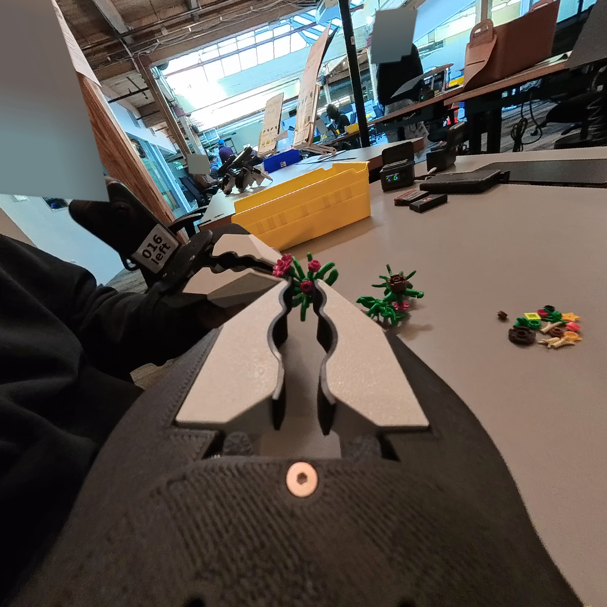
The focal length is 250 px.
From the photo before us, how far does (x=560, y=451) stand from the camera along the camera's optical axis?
0.134m

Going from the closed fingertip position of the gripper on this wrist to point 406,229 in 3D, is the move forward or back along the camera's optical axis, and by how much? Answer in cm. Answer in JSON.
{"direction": "forward", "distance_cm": 27.6}

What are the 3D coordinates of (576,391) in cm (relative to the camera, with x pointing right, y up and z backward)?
(16.5, -5.4, -15.4)

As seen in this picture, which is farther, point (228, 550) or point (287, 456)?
point (287, 456)

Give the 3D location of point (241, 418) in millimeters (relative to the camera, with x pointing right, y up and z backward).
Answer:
(-16, -29, -65)

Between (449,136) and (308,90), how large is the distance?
0.935 metres

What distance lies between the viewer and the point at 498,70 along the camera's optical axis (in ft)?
5.279

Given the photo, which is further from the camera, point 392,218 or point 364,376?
point 392,218

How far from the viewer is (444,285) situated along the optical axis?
27.6cm

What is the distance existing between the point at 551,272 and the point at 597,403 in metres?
0.147

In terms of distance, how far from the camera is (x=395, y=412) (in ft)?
0.218

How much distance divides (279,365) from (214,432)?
0.026 metres

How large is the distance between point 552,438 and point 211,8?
6847mm

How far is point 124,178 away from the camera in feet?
5.132

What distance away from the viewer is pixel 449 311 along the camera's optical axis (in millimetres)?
243

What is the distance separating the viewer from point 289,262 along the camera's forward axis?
14.8 cm

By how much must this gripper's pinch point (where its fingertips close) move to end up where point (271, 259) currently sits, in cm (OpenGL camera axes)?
(-2.1, 1.4, -1.4)

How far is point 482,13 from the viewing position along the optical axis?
15.690 ft

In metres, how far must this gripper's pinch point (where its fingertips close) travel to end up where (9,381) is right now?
0.251

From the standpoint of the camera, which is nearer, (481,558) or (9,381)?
(481,558)

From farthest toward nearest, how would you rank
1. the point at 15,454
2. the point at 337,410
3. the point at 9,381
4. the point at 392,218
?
1. the point at 392,218
2. the point at 9,381
3. the point at 15,454
4. the point at 337,410

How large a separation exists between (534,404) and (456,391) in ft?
0.134

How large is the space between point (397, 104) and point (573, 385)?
3182mm

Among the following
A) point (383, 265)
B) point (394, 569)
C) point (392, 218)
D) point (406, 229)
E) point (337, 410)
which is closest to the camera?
point (394, 569)

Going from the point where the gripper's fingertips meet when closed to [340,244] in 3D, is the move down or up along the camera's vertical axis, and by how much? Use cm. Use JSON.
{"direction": "up", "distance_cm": 9.4}

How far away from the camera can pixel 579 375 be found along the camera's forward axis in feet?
0.529

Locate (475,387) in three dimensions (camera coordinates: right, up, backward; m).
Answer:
(0.119, -0.058, -0.176)
